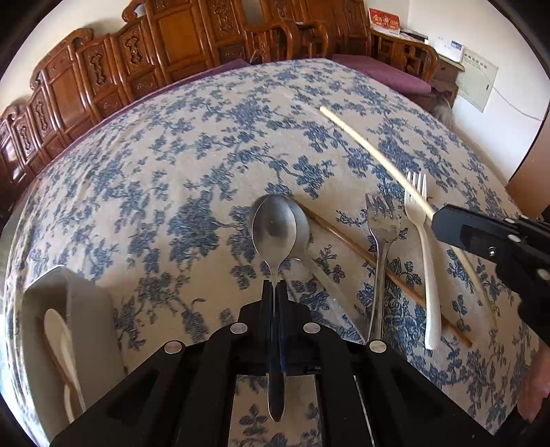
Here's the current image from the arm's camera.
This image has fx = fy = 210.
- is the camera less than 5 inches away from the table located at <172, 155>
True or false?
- false
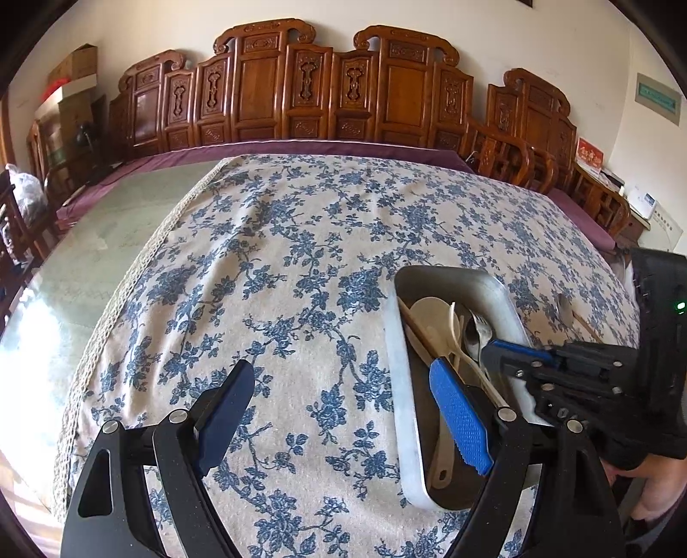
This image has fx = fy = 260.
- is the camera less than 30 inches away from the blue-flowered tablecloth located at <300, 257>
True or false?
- true
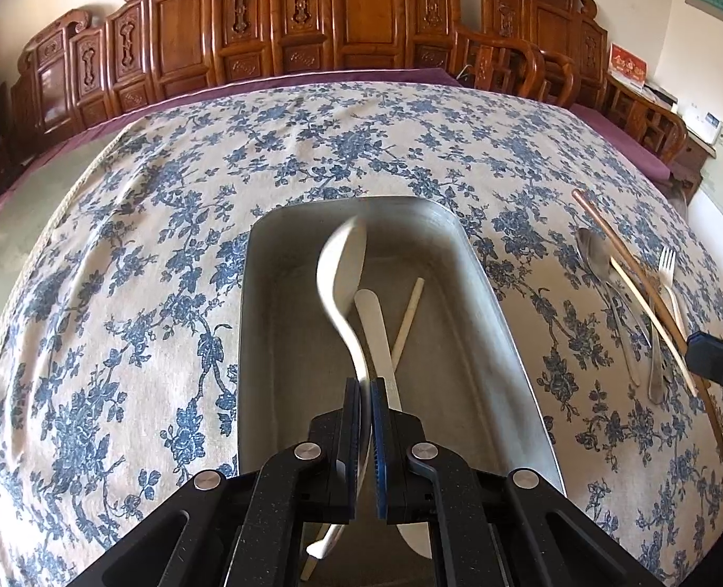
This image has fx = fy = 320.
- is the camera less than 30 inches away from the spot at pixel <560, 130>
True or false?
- true
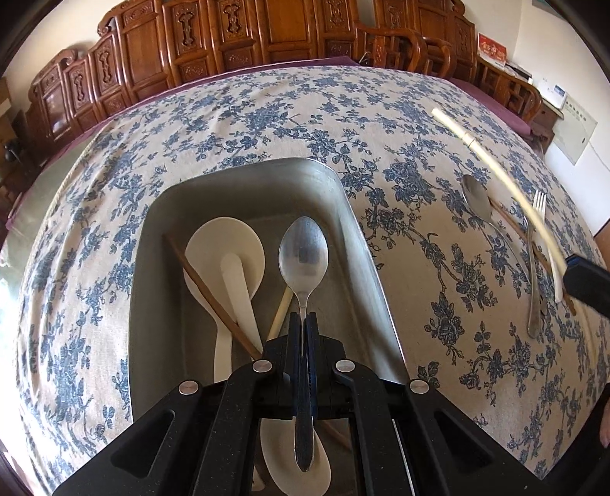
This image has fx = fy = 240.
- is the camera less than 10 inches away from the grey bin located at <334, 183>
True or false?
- true
